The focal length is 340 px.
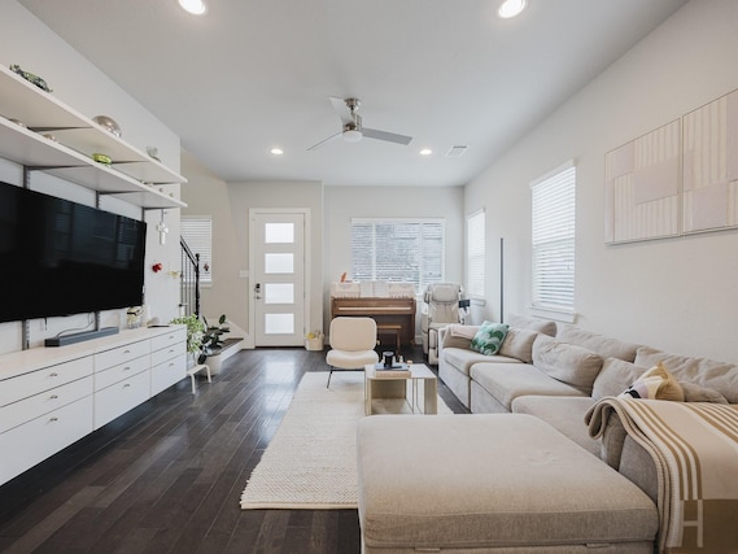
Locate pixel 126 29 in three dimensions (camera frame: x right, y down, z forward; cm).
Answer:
(-162, -165, 218)

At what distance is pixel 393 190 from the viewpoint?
6.22 metres

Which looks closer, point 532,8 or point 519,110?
point 532,8

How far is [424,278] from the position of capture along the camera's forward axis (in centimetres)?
625

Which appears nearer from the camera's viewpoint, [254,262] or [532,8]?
[532,8]

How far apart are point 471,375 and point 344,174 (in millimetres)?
3712

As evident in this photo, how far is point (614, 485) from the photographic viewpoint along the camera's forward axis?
120 cm

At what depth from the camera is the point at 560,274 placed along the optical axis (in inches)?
134

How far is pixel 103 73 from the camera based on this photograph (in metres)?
2.64

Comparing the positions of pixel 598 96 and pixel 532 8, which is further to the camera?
pixel 598 96

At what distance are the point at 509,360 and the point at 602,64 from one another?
2504 millimetres

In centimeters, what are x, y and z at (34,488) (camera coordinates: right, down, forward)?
(-191, 121, 184)

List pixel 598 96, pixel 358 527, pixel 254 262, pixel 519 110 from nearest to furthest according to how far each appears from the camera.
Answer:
1. pixel 358 527
2. pixel 598 96
3. pixel 519 110
4. pixel 254 262

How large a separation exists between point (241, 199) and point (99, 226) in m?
3.27

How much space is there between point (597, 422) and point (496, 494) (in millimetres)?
622

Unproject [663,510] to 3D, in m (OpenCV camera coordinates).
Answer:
(0.95, 0.76, 1.14)

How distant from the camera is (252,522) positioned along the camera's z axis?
64.4 inches

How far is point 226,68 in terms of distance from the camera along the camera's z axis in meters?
2.59

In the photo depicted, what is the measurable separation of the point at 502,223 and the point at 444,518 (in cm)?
414

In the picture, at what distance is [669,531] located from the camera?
113 cm

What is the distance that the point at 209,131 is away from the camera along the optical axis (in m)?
3.72

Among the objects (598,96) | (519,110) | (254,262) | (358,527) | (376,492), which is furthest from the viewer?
(254,262)

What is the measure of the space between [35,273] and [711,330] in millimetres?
4052
